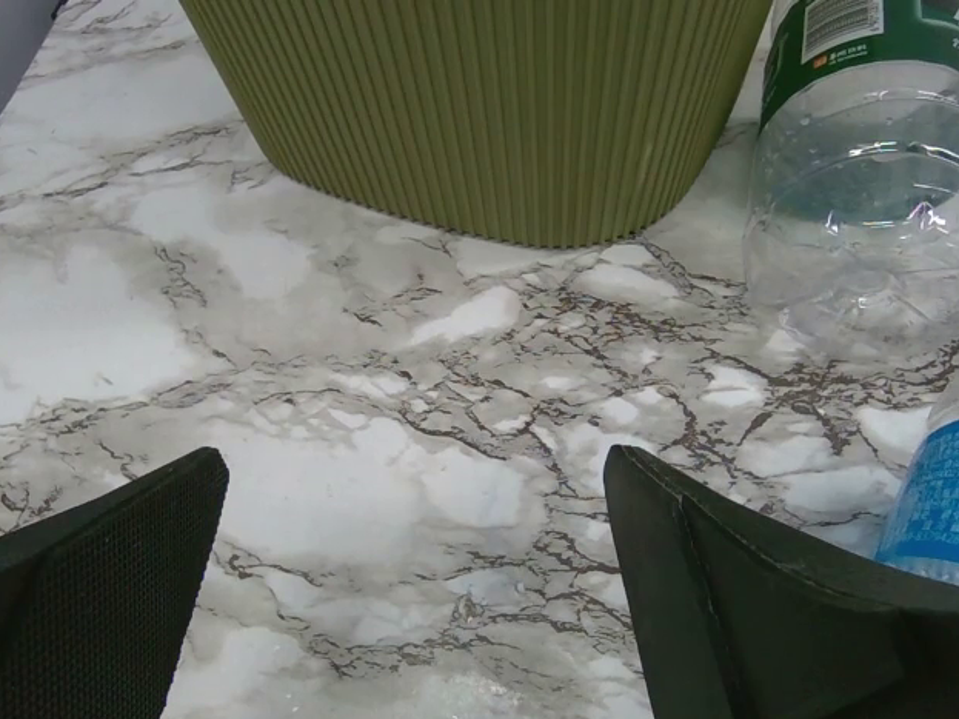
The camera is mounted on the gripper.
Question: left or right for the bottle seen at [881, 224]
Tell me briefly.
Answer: For alignment with the bottle seen at [881, 224], the direction of travel is right.

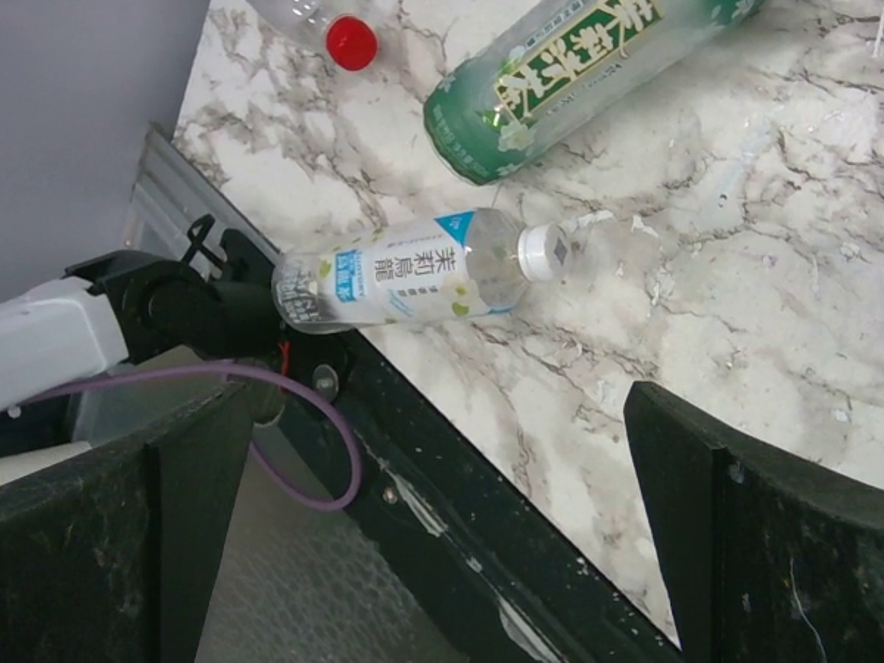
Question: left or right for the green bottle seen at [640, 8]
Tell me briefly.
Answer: For alignment with the green bottle seen at [640, 8], the direction of travel is right.

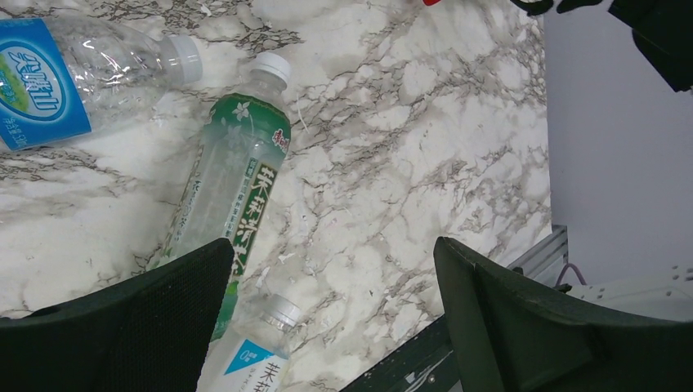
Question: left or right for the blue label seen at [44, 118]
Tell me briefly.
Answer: For alignment with the blue label seen at [44, 118], the direction of travel is left.

